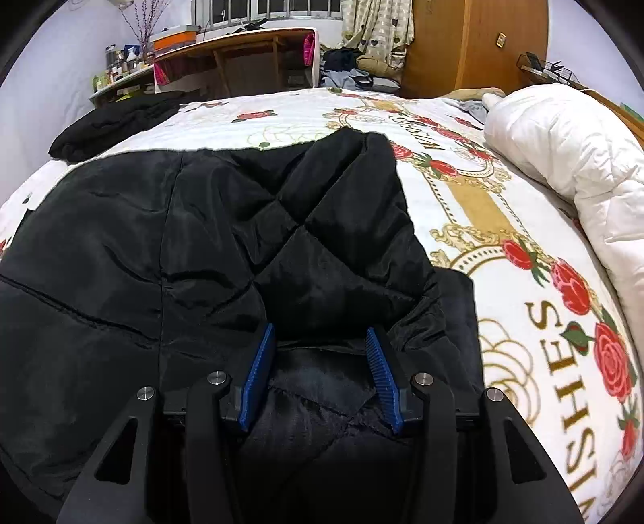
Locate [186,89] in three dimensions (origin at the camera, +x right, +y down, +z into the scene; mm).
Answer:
(-765, -1030, 970)

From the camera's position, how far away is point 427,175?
307 mm

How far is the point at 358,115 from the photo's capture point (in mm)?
526

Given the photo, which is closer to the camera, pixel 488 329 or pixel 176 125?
pixel 488 329

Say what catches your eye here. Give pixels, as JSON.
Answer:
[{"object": "white padded quilt", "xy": [563, 153]}]

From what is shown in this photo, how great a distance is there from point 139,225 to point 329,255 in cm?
11.7

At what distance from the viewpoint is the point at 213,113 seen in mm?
560

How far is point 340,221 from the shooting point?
113mm

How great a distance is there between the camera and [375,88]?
3.579ft

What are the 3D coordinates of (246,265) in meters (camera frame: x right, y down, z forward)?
(-0.039, -0.002, 0.125)

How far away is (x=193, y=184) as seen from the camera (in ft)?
0.413

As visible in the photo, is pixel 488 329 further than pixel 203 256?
Yes

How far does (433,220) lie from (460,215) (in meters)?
0.048

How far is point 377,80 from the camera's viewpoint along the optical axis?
108.5 cm

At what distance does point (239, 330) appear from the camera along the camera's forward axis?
126 millimetres

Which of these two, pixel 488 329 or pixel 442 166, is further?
pixel 442 166

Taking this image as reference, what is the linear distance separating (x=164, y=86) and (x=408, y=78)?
1.433m

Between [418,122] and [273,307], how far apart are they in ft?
2.154
